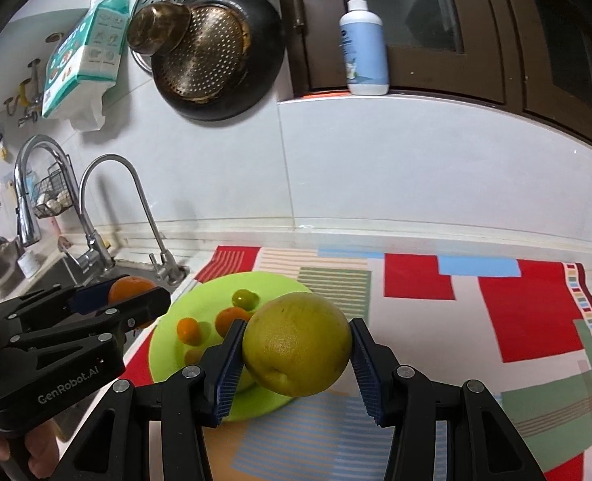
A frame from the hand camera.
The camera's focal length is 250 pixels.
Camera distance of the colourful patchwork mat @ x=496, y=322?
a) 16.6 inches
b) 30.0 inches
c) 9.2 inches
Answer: c)
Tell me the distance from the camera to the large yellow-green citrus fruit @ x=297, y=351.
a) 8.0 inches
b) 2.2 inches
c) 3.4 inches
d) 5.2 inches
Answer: c)
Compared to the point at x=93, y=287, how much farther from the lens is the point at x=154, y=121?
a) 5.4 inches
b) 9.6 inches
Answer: b)
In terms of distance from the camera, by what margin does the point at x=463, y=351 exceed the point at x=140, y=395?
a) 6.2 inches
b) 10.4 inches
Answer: a)
